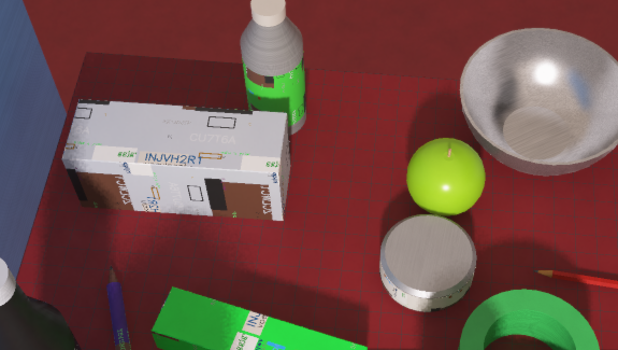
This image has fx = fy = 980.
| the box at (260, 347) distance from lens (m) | 0.805 |
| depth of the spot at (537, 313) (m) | 0.805 |
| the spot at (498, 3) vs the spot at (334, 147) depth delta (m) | 1.217 |
